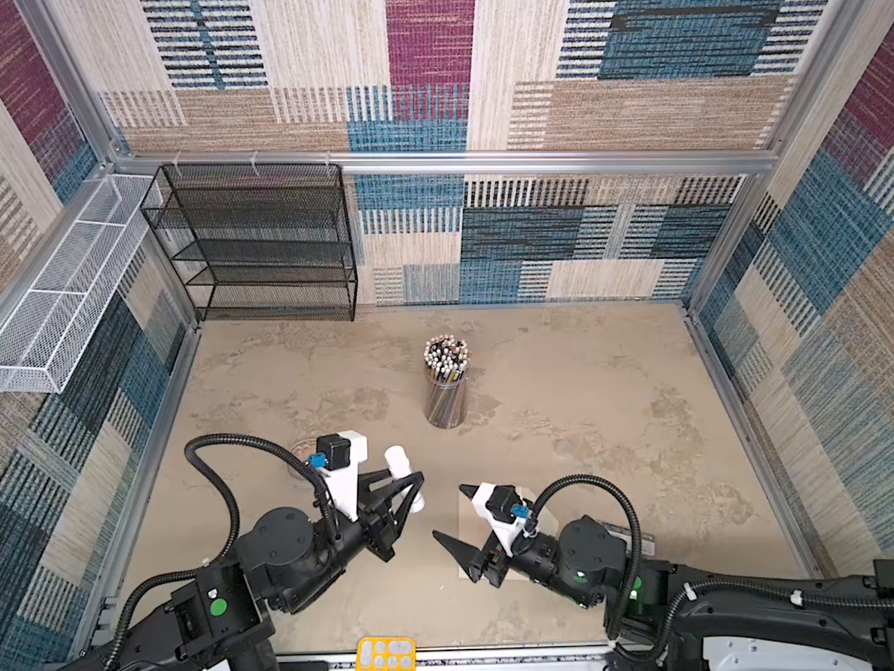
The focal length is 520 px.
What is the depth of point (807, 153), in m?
0.89
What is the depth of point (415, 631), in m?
0.80
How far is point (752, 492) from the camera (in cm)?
94.4
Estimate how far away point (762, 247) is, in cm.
101.4
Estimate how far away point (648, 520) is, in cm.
90.6
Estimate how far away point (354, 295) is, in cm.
114.1
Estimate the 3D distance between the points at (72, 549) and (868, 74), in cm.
141.9
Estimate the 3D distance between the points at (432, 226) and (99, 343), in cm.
66.3
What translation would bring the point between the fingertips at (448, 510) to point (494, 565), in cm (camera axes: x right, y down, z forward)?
5.0, 3.9, -8.7
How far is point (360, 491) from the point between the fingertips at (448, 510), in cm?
15.8
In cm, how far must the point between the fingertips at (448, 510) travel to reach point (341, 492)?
19.8
